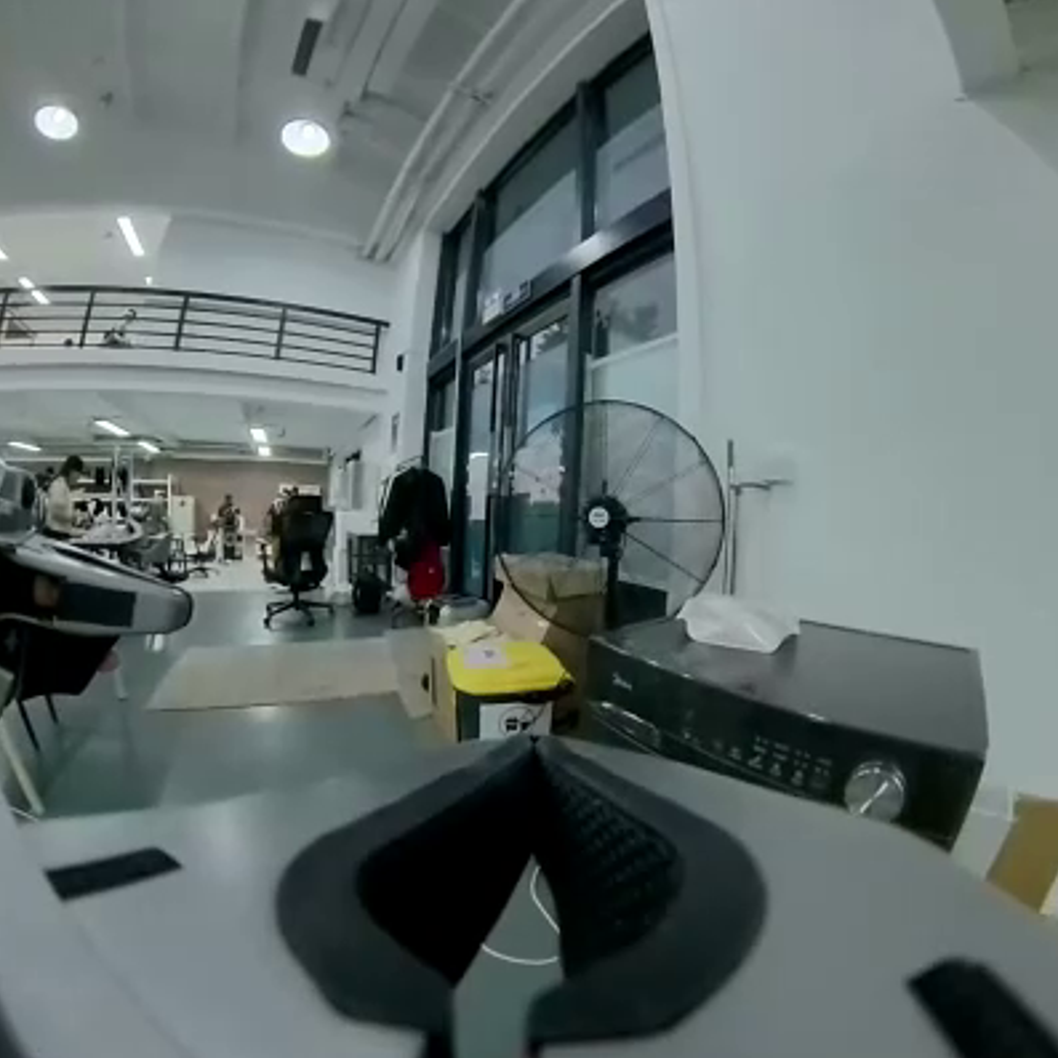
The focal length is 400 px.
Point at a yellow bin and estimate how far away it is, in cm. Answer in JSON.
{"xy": [507, 686], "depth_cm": 122.4}
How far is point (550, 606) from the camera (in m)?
1.763
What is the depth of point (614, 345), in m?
2.216
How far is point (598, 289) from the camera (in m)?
2.299
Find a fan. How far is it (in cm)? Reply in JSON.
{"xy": [614, 539], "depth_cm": 133.5}
